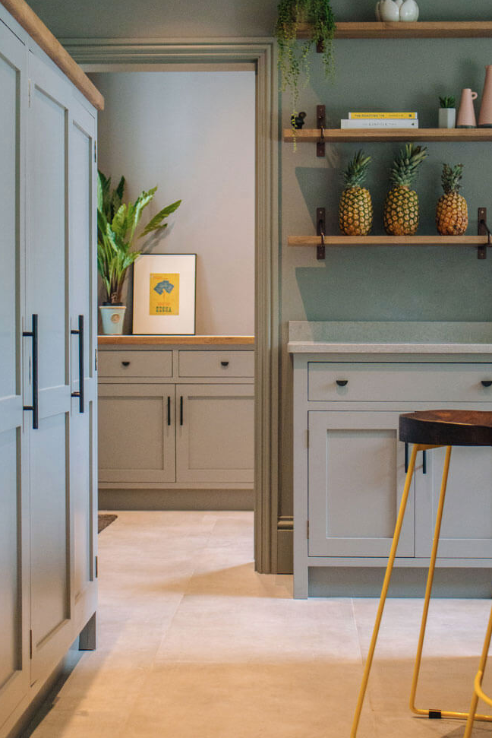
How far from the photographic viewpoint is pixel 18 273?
6.36ft

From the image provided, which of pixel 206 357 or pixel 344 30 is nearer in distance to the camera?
pixel 344 30

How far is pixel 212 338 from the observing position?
509cm

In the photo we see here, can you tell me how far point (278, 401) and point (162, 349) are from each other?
1.51m

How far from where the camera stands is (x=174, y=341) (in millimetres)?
5087

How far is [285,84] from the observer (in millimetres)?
3711

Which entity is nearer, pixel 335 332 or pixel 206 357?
pixel 335 332

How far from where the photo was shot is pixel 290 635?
294 cm

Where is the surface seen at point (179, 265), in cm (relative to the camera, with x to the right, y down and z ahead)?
(-44, -69, 569)

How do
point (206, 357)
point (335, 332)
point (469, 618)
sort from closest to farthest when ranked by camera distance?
point (469, 618) → point (335, 332) → point (206, 357)

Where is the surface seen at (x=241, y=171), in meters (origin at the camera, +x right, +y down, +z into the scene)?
(-0.03, -1.32, 5.72)

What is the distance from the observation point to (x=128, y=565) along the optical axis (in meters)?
3.88

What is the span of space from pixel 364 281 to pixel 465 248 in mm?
464

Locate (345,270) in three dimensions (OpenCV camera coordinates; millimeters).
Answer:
(435, -431, 3762)

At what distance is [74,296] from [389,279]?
5.66 feet

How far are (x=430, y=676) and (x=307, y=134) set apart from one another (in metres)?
2.20

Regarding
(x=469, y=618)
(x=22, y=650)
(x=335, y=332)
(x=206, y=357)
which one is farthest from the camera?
(x=206, y=357)

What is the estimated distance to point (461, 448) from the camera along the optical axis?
3.32m

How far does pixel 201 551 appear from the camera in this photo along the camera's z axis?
4.14 meters

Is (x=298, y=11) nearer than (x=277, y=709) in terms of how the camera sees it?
No

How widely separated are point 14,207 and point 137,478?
332 cm

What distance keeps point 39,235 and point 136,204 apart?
3.45 meters

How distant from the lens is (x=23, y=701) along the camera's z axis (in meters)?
1.99
